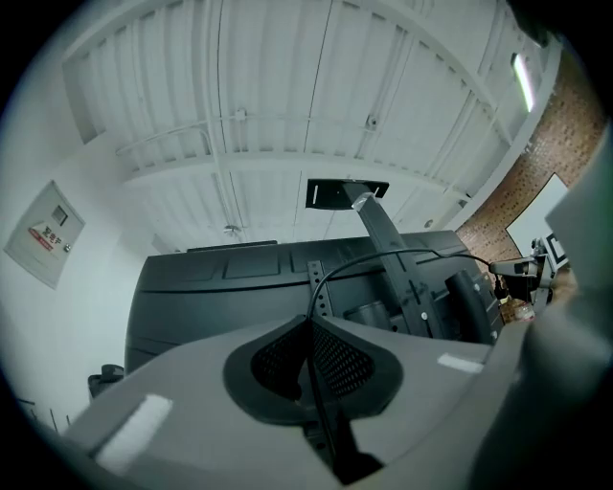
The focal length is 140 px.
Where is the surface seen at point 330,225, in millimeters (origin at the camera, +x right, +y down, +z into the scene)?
(402, -316, 2278)

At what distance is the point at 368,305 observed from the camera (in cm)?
14.4

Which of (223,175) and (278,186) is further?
(278,186)

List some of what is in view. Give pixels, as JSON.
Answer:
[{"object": "thin black cable", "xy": [369, 256]}]

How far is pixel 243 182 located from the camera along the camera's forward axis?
4.607ft

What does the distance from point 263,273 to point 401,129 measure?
6.140 ft

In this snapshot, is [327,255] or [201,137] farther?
[201,137]

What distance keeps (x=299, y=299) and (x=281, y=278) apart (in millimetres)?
57

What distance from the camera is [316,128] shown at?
1.091m

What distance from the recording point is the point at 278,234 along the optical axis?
223.7 centimetres

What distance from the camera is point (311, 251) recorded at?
356 mm

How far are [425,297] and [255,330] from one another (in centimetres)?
25.5

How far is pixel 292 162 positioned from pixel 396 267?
125.9 centimetres

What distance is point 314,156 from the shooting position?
125.3cm

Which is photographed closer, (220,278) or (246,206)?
(220,278)

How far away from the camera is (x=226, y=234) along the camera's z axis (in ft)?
4.781

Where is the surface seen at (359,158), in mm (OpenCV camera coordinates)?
(591, -955, 1395)

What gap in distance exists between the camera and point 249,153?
1142 millimetres
